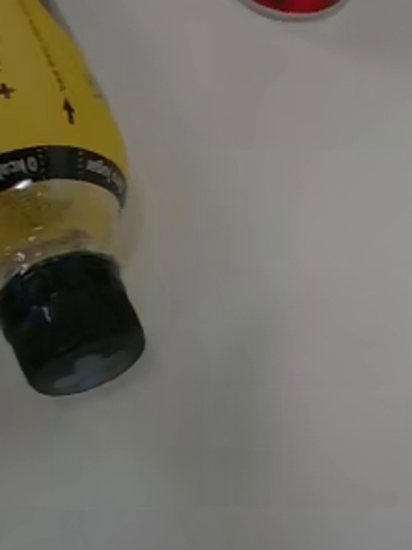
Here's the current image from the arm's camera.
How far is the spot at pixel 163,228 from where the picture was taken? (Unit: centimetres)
23.4
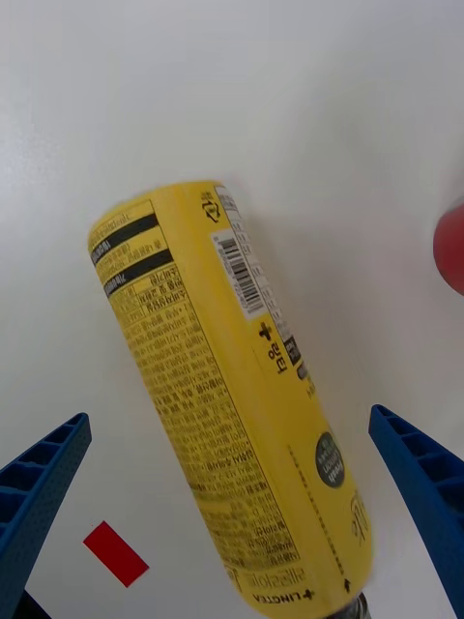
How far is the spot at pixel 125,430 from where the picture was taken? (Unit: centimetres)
20.2
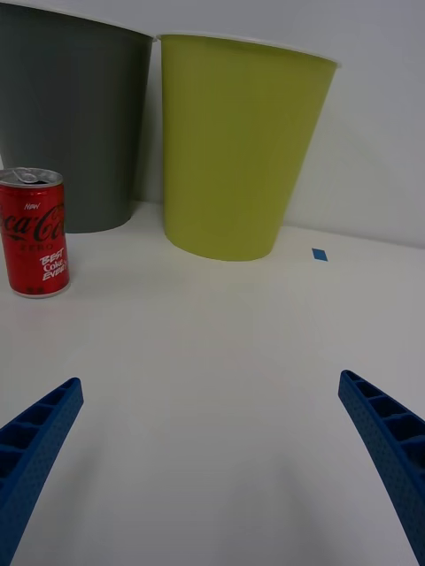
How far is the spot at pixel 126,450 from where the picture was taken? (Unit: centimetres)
20.2
